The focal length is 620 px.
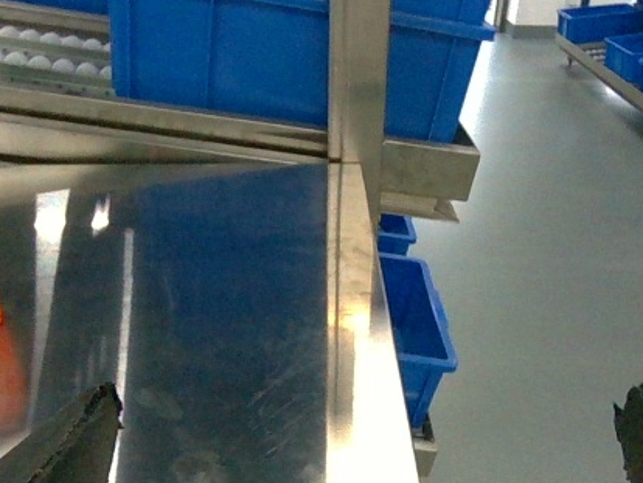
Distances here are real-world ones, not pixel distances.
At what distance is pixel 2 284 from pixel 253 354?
0.232 m

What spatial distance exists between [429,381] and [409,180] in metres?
0.413

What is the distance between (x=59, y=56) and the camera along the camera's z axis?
1027 mm

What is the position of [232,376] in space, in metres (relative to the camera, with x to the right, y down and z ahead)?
(-0.059, 0.090, 0.409)

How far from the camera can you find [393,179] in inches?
31.99

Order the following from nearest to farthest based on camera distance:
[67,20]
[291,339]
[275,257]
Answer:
[291,339] → [275,257] → [67,20]

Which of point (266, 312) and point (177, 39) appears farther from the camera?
point (177, 39)

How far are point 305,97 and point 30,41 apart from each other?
1.819 feet

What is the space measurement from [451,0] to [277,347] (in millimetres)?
502

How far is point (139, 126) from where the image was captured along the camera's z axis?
77.0 cm

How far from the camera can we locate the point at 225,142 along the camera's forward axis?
2.552 ft

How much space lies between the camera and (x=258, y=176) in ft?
2.338

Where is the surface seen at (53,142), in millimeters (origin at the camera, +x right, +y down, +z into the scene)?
(-320, -119, 737)

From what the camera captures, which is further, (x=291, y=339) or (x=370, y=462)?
(x=291, y=339)

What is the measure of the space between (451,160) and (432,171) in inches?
1.06

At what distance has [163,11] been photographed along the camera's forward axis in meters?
0.753

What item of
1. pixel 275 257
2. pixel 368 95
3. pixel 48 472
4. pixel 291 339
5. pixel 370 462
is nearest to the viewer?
pixel 48 472

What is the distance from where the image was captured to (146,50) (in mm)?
780

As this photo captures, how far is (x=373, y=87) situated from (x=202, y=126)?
218 millimetres

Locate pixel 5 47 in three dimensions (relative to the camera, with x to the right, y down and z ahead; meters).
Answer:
(-0.527, -0.324, 1.028)

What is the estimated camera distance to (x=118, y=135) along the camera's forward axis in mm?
743

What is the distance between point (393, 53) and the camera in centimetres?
76.4
